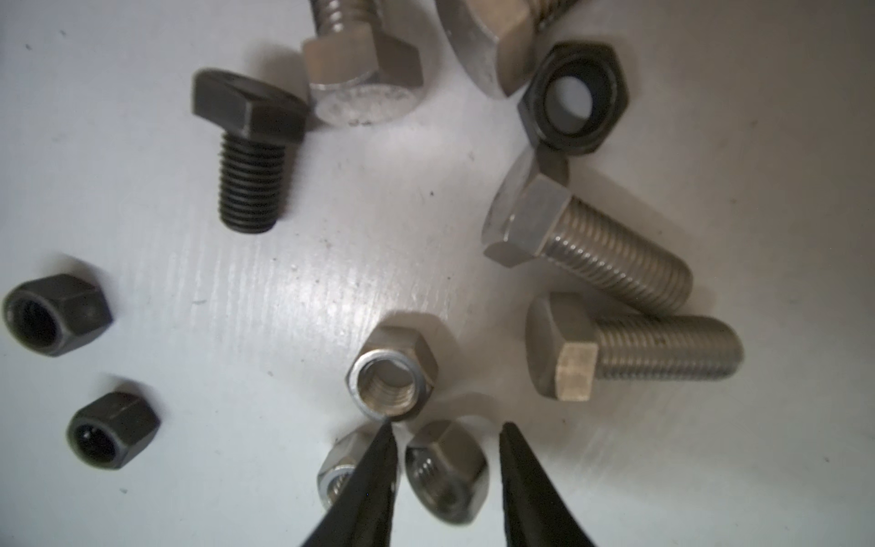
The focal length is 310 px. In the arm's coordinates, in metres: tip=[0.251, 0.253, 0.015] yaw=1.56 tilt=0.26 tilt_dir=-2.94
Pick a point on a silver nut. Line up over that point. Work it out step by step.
Silver nut: pixel (447, 473)
Going straight down, the gripper lands at: (443, 446)
Gap right in the image ≈ 0.002 m
Gap up in the image ≈ -0.004 m
Image right, in the arm's axes = (cos(yaw), sin(yaw)) = (cos(1.56), sin(1.56)) = (0.011, 1.000)
Image up, in the arm's axes = (-sin(yaw), cos(yaw)) = (-1.000, 0.011)
Move = gap right · image right + gap up · image up = 0.002 · (0.011, 1.000) + (-0.004) · (-1.000, 0.011) = (0.004, 0.002) m
Goal = tip + move = (0.251, 0.253) + (0.004, 0.002) = (0.255, 0.255) m
Length of the move = √(0.004² + 0.002²) = 0.004 m
Already lined up (within 0.02 m)? 0.004 < 0.02, so yes
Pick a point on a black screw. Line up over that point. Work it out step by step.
Black screw: pixel (251, 147)
Going straight down, the gripper lands at: (443, 446)
Gap right in the image ≈ -0.046 m
Gap up in the image ≈ 0.081 m
Image right, in the arm's axes = (cos(yaw), sin(yaw)) = (cos(1.56), sin(1.56)) = (0.011, 1.000)
Image up, in the arm's axes = (-sin(yaw), cos(yaw)) = (-1.000, 0.011)
Move = gap right · image right + gap up · image up = -0.046 · (0.011, 1.000) + 0.081 · (-1.000, 0.011) = (-0.082, -0.045) m
Goal = tip + move = (0.251, 0.253) + (-0.082, -0.045) = (0.169, 0.208) m
Length of the move = √((-0.082)² + (-0.045)²) = 0.094 m
Already lined up (within 0.02 m)? 0.094 ≥ 0.02, so no
